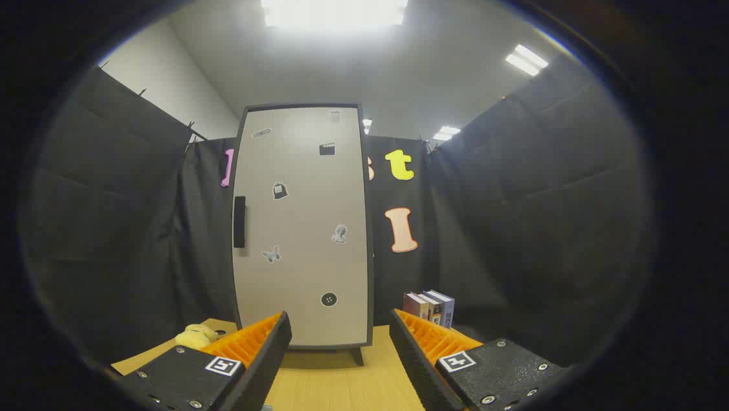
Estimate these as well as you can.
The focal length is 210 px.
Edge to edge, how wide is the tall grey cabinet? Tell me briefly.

About 34.2 centimetres.

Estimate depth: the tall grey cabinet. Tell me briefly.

Depth: 52.0 centimetres.

